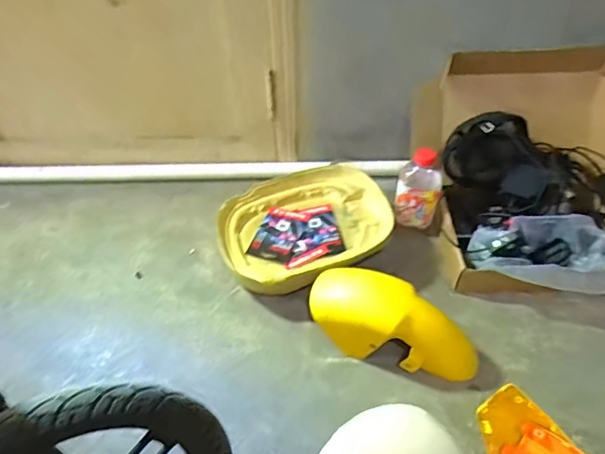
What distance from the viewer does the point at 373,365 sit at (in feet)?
3.021

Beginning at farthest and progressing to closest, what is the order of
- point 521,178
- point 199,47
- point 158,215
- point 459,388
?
point 199,47 → point 158,215 → point 521,178 → point 459,388

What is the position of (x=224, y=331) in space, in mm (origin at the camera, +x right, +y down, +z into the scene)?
(-163, 218, 992)

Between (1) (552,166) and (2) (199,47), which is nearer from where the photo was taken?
(1) (552,166)

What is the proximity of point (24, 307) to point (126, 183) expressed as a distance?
0.382m

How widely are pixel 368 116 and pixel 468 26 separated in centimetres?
30.7

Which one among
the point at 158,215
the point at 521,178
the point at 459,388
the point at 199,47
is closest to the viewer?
the point at 459,388

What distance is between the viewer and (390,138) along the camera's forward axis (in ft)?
3.995

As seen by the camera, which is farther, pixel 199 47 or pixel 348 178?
pixel 199 47

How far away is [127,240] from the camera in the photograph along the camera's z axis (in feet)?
3.753

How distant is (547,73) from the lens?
1.064m

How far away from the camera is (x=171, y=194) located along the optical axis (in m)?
1.202

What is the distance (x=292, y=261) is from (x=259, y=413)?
1.026 ft

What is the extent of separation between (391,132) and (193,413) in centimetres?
85.5

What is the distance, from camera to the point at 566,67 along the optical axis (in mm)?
1052

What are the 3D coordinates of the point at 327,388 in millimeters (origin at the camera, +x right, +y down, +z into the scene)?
(45, 297, 876)

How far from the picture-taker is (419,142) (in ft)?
3.701

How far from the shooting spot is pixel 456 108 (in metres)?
1.101

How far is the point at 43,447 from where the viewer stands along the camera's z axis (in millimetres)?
513

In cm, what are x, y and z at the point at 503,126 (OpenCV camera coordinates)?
(43.1, -21.5, 102.2)

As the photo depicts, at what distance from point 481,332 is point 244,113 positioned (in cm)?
73.7

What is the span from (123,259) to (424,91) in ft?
2.570

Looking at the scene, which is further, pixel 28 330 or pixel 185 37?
pixel 185 37
